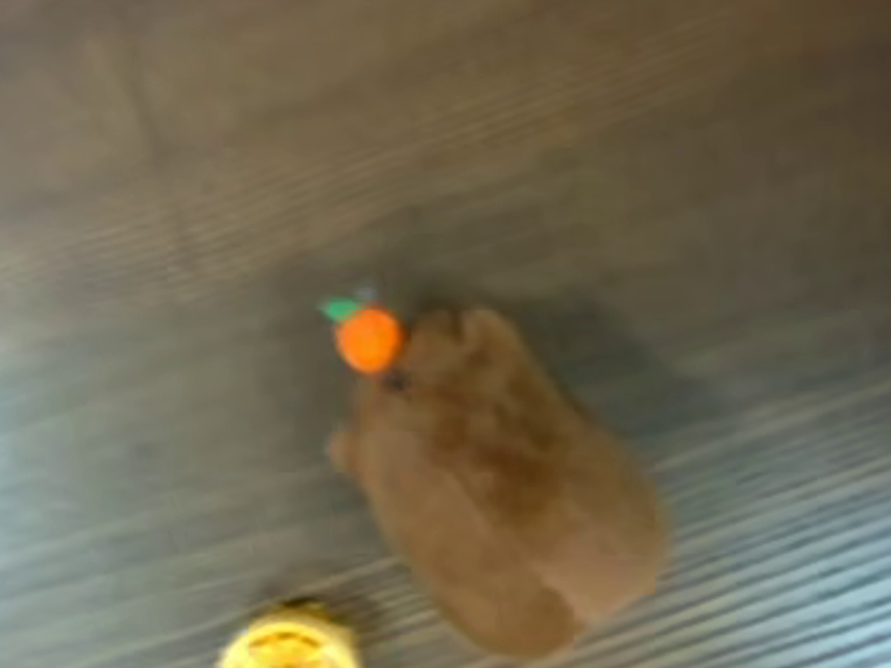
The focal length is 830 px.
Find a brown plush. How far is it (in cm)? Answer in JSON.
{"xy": [508, 494], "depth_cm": 22.8}
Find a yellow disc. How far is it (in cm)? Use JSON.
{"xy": [290, 666], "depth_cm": 30.0}
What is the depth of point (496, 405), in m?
0.241
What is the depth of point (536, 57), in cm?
29.7
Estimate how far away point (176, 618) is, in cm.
32.4
